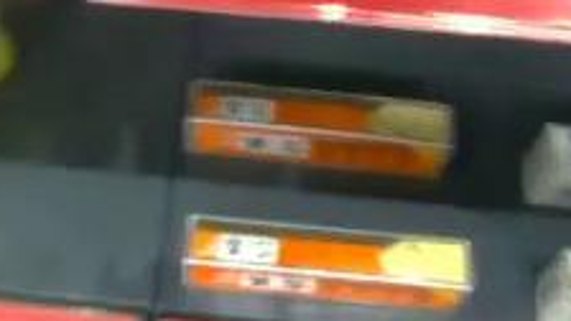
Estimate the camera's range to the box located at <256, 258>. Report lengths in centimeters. about 55.6 cm
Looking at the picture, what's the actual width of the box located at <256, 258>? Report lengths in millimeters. about 48 mm
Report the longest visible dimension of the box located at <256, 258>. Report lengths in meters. about 0.188 m
